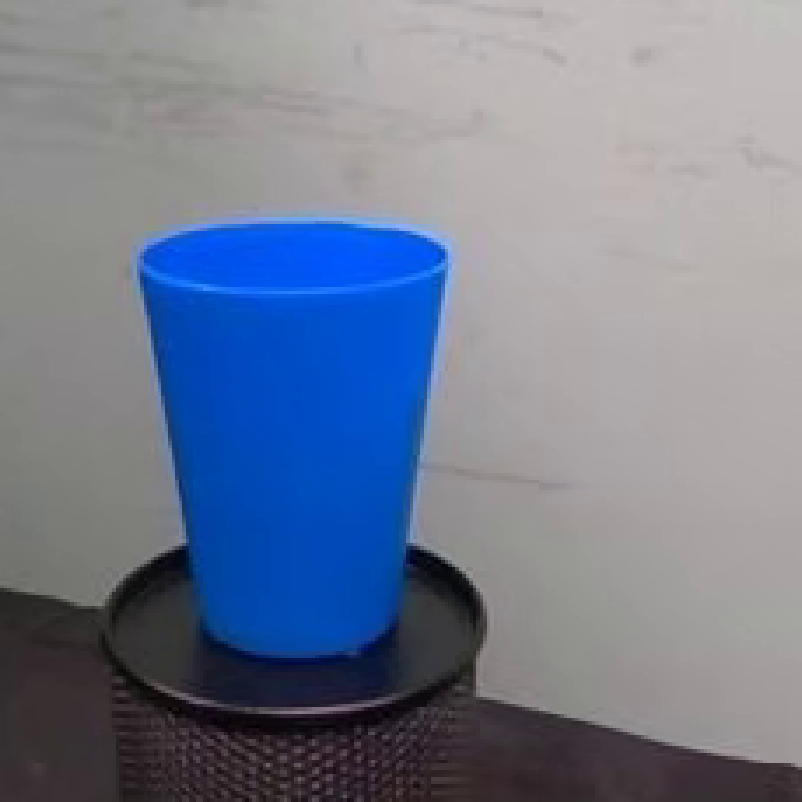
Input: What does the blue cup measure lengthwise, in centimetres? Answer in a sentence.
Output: My estimate is 9.4cm.
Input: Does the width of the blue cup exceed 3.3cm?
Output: yes
